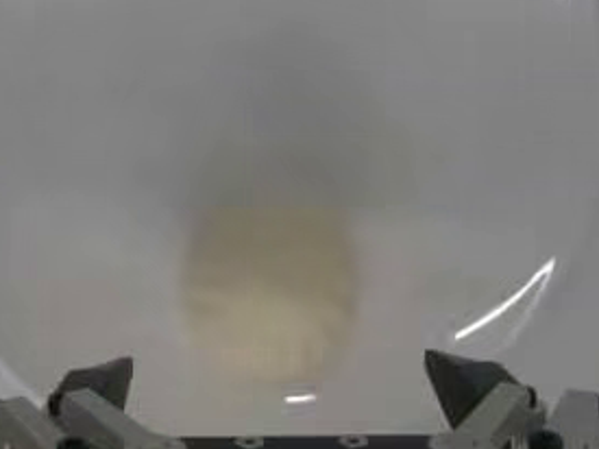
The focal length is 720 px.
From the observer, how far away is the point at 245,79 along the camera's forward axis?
0.312 m

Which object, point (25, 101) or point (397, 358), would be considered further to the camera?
point (397, 358)

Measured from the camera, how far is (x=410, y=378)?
355 millimetres

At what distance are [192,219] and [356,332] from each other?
96 millimetres

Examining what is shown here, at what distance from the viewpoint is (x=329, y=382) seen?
342 millimetres

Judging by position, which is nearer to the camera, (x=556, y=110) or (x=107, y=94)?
(x=107, y=94)

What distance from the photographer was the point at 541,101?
34.8cm

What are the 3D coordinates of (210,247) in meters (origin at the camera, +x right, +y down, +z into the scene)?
(-0.040, 0.010, 0.316)

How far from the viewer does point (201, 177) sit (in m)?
0.311

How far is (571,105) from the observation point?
35.1 centimetres

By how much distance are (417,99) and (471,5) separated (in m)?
0.050

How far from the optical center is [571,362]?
388 mm

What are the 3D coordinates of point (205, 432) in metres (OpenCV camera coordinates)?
(-0.043, 0.094, 0.326)

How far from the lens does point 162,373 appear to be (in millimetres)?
316

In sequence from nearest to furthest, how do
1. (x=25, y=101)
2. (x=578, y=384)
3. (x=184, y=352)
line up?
(x=25, y=101), (x=184, y=352), (x=578, y=384)

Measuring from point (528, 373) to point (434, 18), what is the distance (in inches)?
7.33

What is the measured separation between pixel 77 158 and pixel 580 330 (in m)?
0.270

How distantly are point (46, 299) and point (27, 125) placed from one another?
0.072 m

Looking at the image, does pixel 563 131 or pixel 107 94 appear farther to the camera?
pixel 563 131

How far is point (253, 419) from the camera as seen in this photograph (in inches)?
13.11

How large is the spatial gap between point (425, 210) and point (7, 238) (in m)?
0.188

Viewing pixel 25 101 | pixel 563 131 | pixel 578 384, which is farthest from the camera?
pixel 578 384

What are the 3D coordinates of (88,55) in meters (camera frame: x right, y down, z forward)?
(-0.087, -0.069, 0.288)
